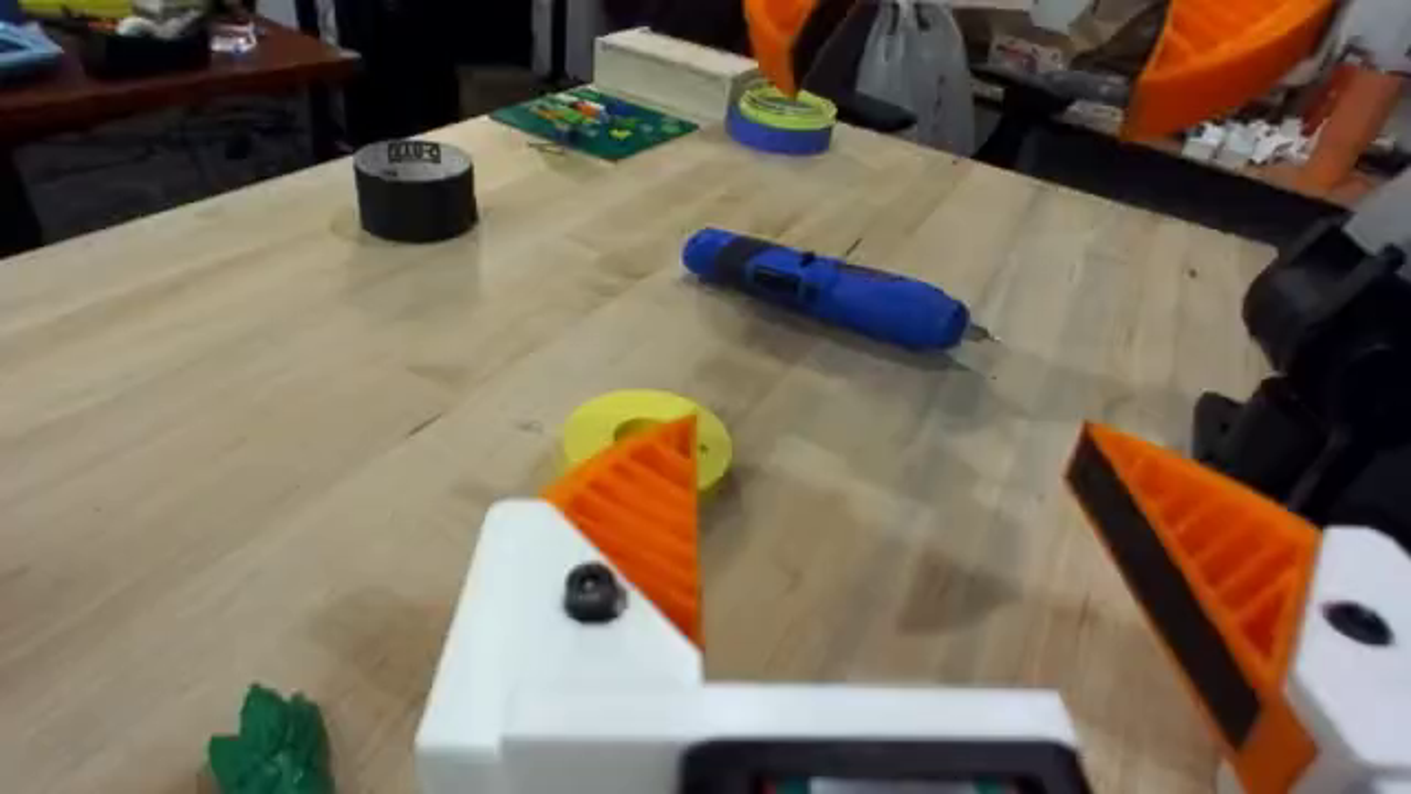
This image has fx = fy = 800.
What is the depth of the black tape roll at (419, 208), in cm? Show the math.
Real span ≈ 8.0 cm
Edge pixels: (358, 191), (472, 191)
Apparent span = 472 − 358 = 114 px
Distance = focal length × real span ÷ apparent span = 800 × 8.0 ÷ 114 = 56.1 cm
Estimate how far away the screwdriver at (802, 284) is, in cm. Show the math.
Real span ≈ 23.2 cm
Edge pixels: (685, 253), (987, 334)
Apparent span = √((987 − 685)² + (334 − 253)²) = 313 px
Distance = focal length × real span ÷ apparent span = 800 × 23.2 ÷ 313 = 59.3 cm
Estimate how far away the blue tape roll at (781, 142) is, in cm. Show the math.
Real span ≈ 11.4 cm
Edge pixels: (725, 123), (827, 145)
Apparent span = √((827 − 725)² + (145 − 123)²) = 104 px
Distance = focal length × real span ÷ apparent span = 800 × 11.4 ÷ 104 = 87.7 cm
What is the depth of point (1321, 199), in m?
1.545
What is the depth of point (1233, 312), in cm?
69.0
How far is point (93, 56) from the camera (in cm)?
107.5
